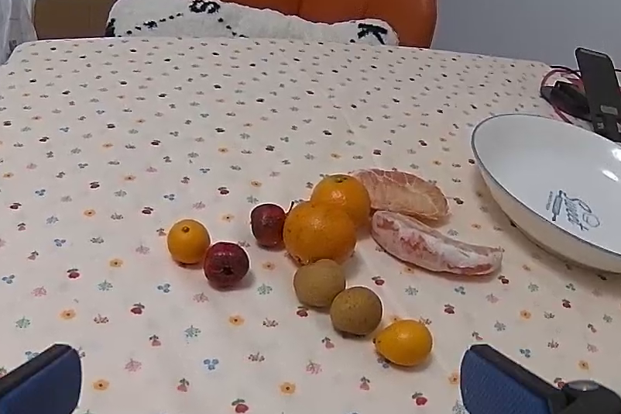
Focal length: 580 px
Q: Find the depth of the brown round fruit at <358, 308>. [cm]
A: 29.3 cm
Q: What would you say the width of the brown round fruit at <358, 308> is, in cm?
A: 2.7 cm
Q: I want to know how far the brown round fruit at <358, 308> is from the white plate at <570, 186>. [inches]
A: 11.1 in
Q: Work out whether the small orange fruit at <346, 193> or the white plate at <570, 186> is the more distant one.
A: The white plate
